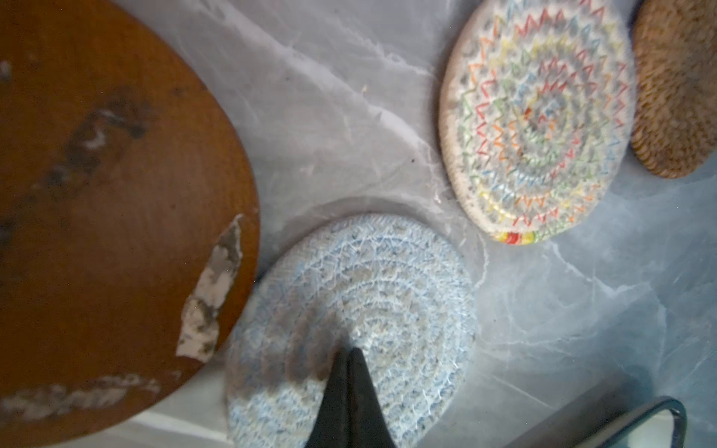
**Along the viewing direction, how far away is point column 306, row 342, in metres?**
0.091 metres

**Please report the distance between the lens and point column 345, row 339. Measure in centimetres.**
9.4 centimetres

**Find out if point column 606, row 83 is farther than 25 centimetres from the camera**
nope

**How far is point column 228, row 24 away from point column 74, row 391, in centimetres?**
10.5 centimetres

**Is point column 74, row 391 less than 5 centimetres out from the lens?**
nope

